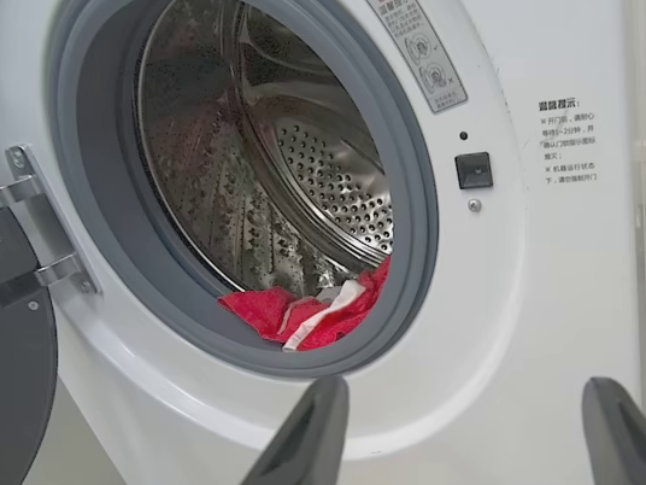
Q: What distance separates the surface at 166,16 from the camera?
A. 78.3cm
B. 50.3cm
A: B.
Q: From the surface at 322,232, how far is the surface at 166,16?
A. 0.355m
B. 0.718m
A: A.
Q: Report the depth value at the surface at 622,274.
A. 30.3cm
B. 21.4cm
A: A.
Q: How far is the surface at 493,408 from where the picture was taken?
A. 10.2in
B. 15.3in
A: B.
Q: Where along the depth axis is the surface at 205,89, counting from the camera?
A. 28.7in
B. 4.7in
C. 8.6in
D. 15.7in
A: A.
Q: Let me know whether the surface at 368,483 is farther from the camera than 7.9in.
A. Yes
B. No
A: A.
